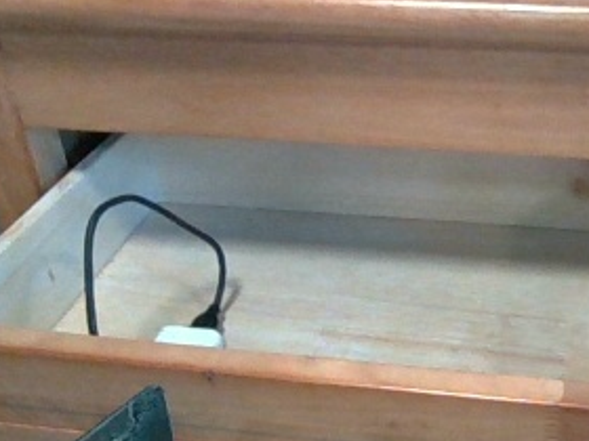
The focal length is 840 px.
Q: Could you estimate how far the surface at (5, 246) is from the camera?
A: I'd say 47.7 cm.
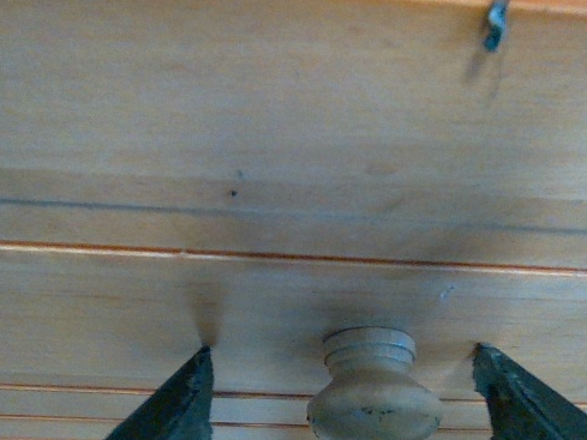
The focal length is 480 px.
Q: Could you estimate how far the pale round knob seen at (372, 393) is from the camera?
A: I'd say 8.1 cm.
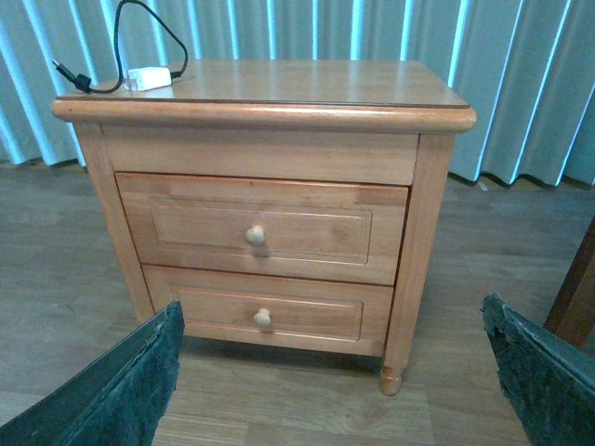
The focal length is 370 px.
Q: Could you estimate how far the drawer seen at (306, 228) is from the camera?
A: I'd say 47.4 cm.
